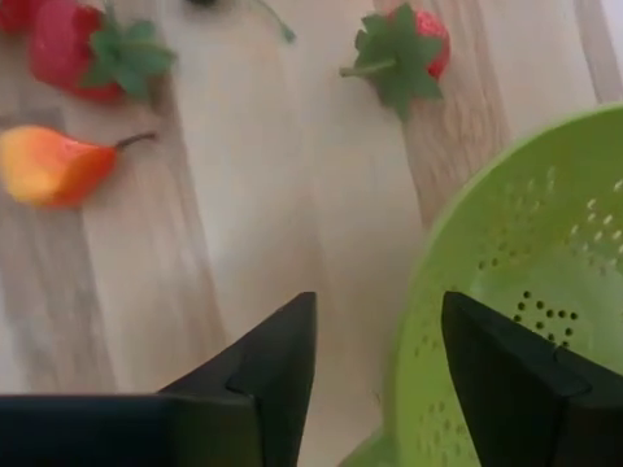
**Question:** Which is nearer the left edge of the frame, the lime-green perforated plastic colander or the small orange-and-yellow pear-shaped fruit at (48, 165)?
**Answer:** the small orange-and-yellow pear-shaped fruit

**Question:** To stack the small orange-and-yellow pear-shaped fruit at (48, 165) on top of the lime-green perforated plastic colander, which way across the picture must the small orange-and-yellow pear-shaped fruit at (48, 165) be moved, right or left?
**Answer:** right

